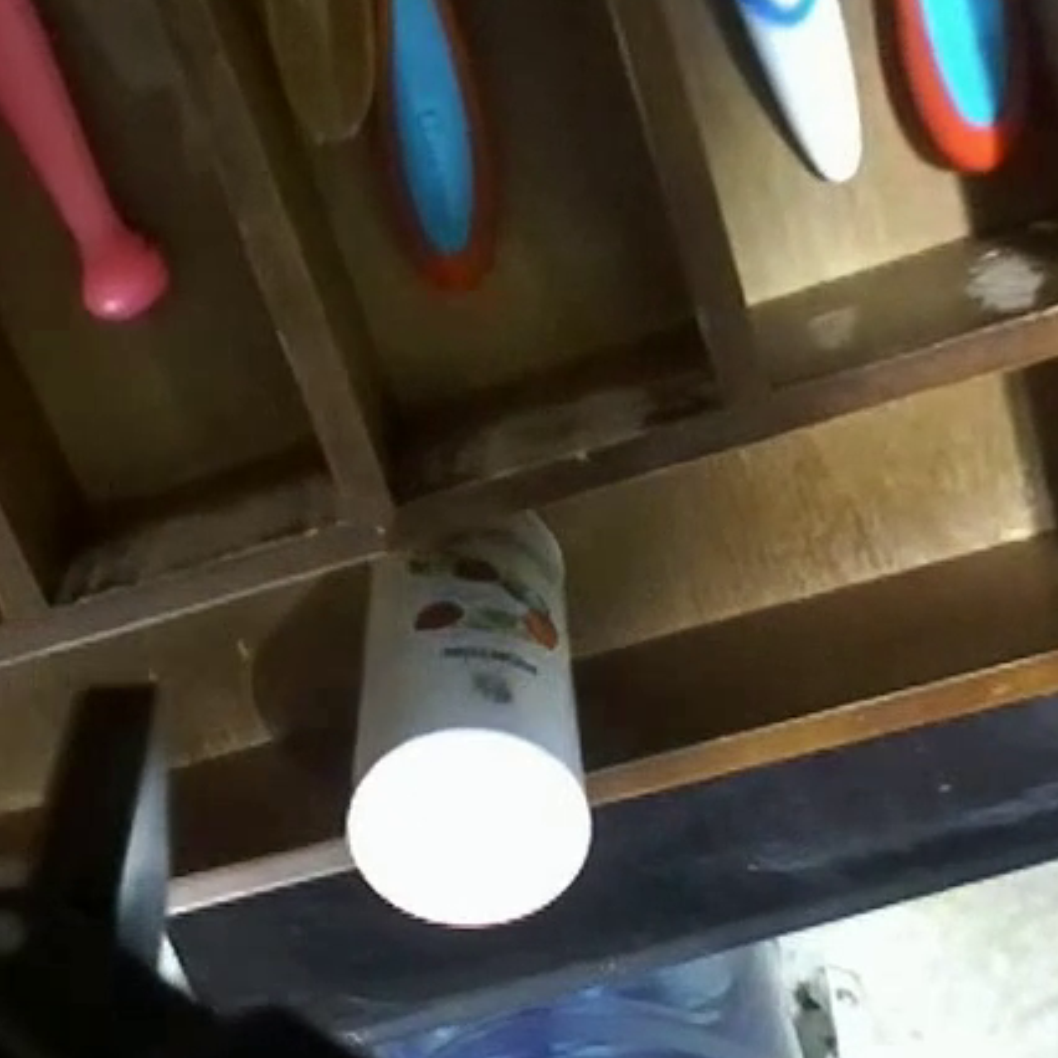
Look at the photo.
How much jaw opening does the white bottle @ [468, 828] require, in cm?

About 3.7 cm.

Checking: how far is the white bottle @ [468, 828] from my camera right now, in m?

About 0.305 m.

